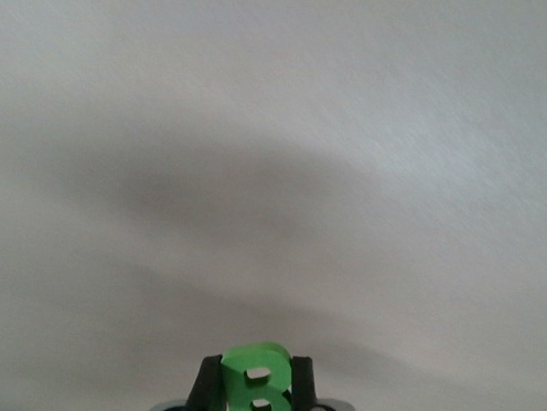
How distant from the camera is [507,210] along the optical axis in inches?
7.25

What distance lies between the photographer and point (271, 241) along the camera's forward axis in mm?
195

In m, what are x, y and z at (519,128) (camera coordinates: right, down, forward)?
(0.106, -0.033, 0.180)

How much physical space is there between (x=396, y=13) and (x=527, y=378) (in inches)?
6.88

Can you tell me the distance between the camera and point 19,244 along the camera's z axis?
0.675 ft

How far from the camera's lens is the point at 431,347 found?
0.636 ft

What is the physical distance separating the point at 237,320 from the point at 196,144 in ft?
0.275

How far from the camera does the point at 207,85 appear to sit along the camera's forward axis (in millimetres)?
190

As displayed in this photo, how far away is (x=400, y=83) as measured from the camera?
0.183 m

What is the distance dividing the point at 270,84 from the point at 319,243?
2.88 inches

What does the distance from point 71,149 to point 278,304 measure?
119 mm

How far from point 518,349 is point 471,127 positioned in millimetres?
104

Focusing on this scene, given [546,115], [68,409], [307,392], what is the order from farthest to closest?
[68,409]
[546,115]
[307,392]

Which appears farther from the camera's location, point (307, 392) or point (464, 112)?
point (464, 112)

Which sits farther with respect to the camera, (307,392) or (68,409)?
(68,409)

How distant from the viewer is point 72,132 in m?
0.197

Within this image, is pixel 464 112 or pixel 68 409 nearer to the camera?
pixel 464 112

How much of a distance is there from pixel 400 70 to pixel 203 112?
87 millimetres

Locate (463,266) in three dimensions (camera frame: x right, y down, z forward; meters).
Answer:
(0.086, 0.028, 0.189)

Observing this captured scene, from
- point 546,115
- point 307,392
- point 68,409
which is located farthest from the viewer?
point 68,409

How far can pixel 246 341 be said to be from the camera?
0.661ft

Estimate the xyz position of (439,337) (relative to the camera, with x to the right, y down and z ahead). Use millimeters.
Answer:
(77, 61, 193)

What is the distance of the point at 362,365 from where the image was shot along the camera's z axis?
19.8cm
